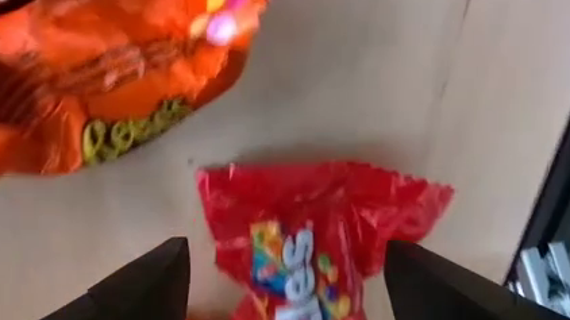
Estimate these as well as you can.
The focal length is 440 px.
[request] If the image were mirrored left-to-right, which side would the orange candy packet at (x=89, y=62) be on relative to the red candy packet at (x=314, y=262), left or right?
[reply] Right.
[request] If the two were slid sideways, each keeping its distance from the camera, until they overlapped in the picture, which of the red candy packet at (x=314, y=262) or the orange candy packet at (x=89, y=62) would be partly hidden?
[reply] The red candy packet.
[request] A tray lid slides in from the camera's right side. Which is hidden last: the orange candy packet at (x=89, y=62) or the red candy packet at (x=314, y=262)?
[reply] The orange candy packet.
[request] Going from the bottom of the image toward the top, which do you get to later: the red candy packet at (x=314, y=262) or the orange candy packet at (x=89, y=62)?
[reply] The orange candy packet.
